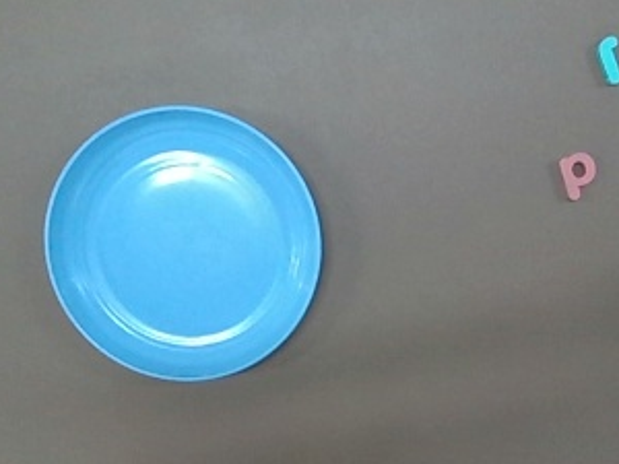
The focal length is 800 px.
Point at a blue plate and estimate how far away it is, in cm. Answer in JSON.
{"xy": [180, 221], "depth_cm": 58.9}
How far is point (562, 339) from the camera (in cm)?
61.8
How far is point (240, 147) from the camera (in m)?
0.574
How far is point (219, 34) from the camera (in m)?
0.569
